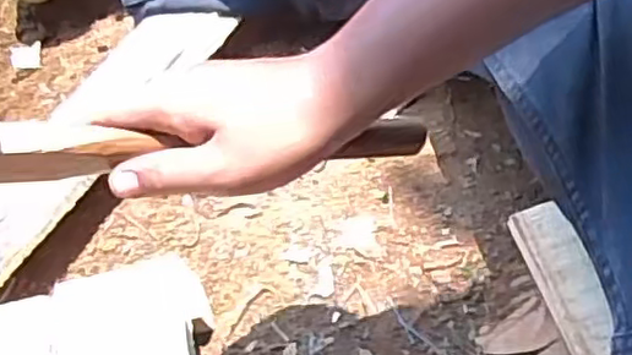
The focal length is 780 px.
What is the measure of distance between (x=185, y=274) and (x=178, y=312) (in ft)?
0.103

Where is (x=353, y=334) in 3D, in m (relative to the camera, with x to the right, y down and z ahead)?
(0.027, 0.113, 0.556)

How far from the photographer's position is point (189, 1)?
0.666m

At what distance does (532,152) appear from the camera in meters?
0.457

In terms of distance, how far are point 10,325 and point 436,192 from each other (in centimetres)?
33.2

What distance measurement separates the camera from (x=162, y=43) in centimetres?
66.7

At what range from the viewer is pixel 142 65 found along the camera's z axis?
2.181ft

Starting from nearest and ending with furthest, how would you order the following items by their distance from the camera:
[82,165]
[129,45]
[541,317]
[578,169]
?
[82,165] < [578,169] < [541,317] < [129,45]

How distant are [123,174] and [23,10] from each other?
474 millimetres

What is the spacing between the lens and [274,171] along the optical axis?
368 mm

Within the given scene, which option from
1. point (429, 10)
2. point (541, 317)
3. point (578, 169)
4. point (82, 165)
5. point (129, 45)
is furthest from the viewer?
point (129, 45)

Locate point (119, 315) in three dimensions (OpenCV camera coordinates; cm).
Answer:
(-13.9, 9.7, 53.6)

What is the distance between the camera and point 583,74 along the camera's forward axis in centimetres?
43.0

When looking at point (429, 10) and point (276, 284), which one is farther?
point (276, 284)

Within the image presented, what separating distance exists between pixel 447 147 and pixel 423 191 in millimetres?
42

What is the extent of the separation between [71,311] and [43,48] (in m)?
0.329

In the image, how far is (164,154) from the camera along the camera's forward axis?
0.384m

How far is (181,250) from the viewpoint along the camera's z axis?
0.609m

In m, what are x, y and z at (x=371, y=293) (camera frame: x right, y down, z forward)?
(0.041, 0.085, 0.570)

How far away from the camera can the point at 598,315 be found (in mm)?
497

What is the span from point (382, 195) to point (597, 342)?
19.2cm

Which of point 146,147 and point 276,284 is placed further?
point 276,284

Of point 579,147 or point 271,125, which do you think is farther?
point 579,147
